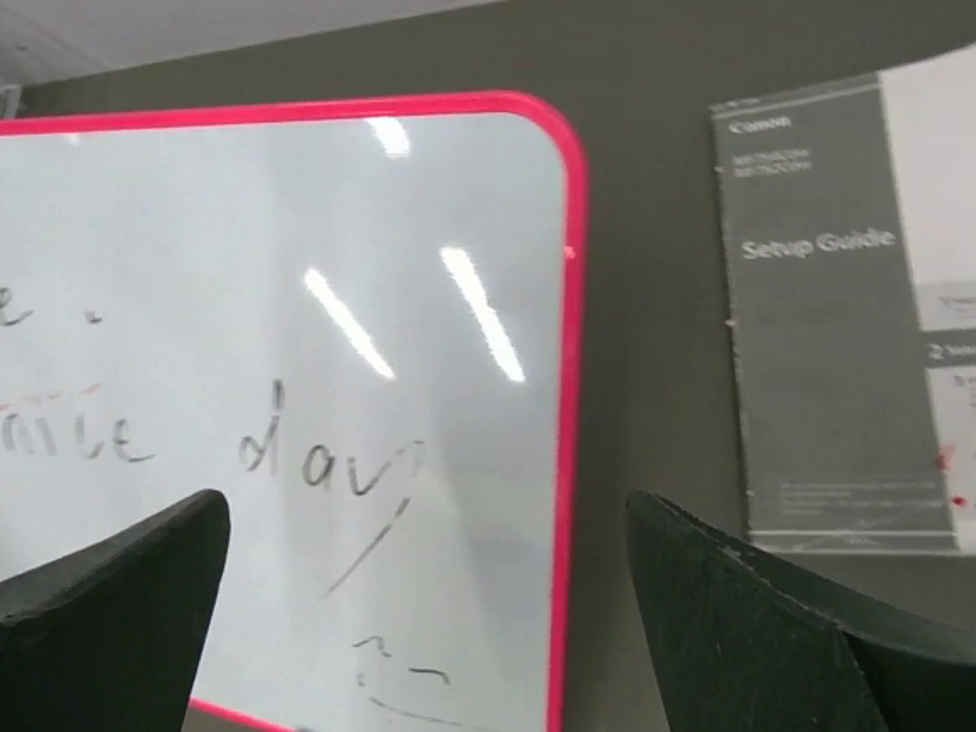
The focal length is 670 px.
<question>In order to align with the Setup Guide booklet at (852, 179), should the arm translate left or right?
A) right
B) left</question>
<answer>A</answer>
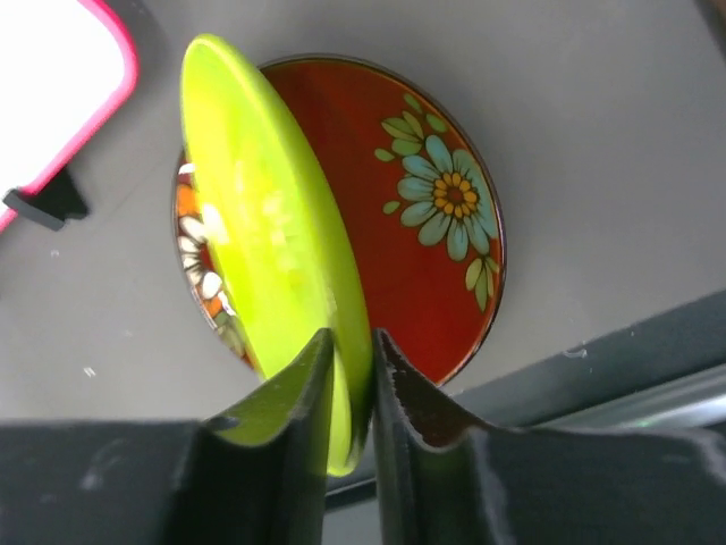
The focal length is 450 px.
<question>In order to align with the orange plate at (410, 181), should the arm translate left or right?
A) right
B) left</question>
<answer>A</answer>
